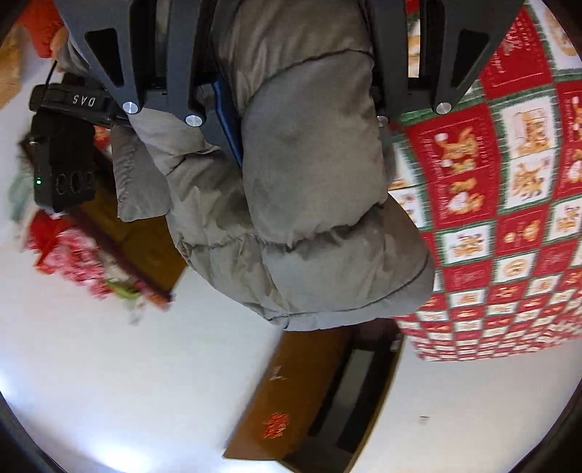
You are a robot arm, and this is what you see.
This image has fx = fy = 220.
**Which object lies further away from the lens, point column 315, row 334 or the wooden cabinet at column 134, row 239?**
Point column 315, row 334, by depth.

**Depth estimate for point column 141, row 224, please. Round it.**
86 centimetres from the camera.

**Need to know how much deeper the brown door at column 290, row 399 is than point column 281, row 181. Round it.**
Estimated 181 centimetres.

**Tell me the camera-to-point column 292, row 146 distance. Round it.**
About 8 centimetres from the camera.

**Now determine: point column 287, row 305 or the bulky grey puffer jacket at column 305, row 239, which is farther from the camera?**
Point column 287, row 305 is further.

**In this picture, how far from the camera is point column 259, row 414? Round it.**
163 centimetres.

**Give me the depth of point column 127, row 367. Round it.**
About 103 centimetres.

